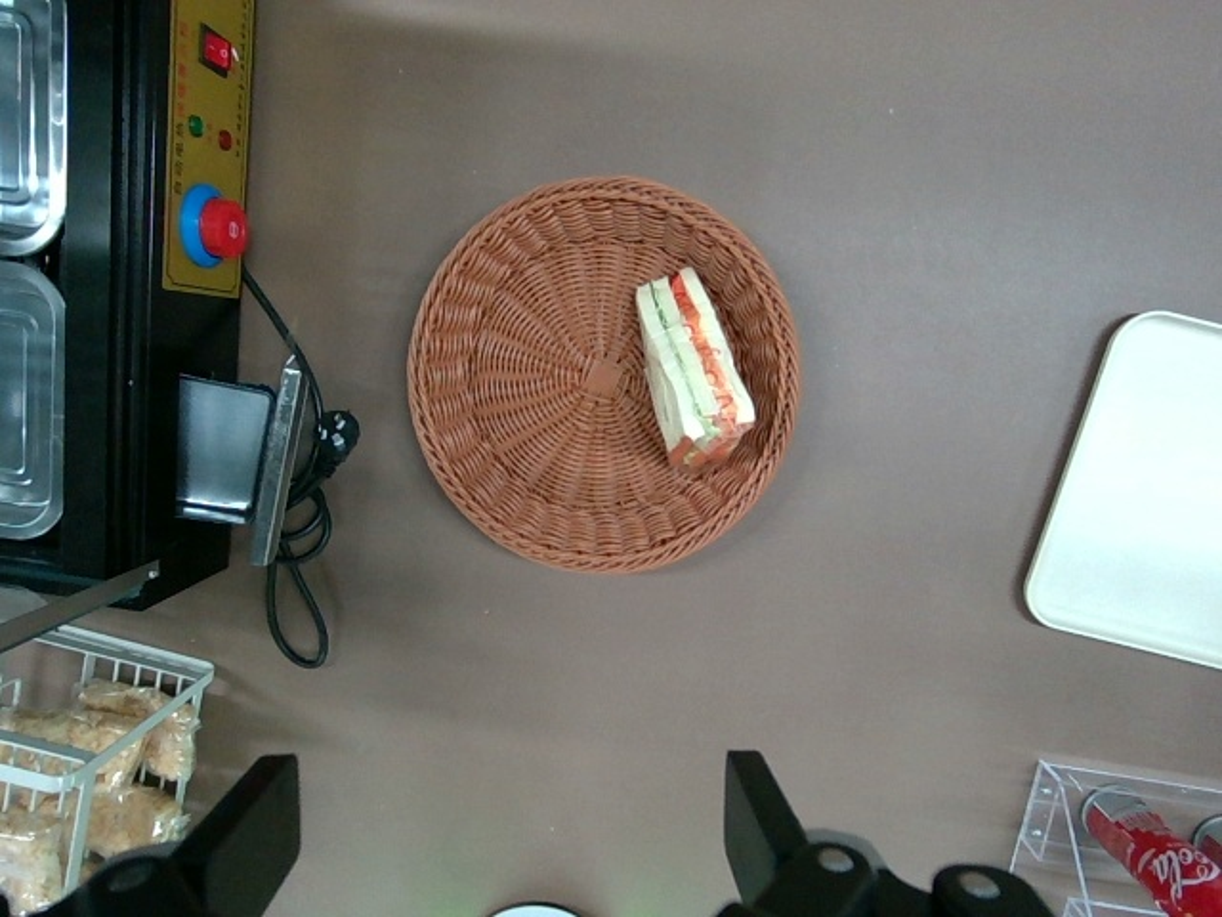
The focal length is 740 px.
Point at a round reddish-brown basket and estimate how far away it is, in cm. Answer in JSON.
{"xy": [537, 384], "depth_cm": 59.0}
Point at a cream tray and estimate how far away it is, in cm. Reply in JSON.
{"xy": [1146, 495], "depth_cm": 59.3}
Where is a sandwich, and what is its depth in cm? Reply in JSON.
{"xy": [692, 369], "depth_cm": 50.1}
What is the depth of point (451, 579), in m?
0.635
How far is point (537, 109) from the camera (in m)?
0.574
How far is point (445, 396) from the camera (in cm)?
57.6
